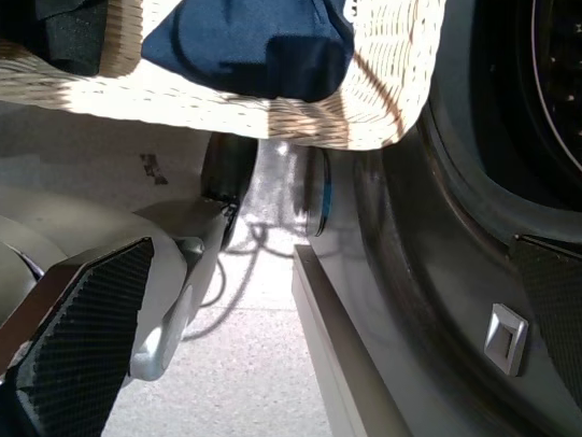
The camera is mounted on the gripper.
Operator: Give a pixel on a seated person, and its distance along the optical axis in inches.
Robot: I can't answer that: there isn't a seated person in the photo.
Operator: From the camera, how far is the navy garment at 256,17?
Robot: 9.0 inches from the camera.
